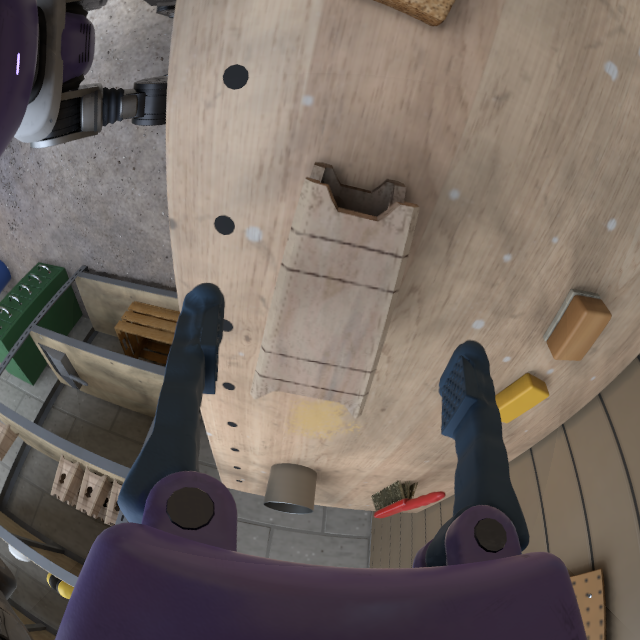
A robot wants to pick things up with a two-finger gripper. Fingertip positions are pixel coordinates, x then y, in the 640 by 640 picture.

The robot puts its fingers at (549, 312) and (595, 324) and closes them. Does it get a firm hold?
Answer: Yes

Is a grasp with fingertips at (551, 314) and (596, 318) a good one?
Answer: Yes

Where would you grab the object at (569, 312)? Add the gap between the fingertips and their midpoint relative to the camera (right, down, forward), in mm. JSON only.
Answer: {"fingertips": [[541, 343], [602, 292]], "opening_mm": 90, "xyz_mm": [265, -1, 256]}

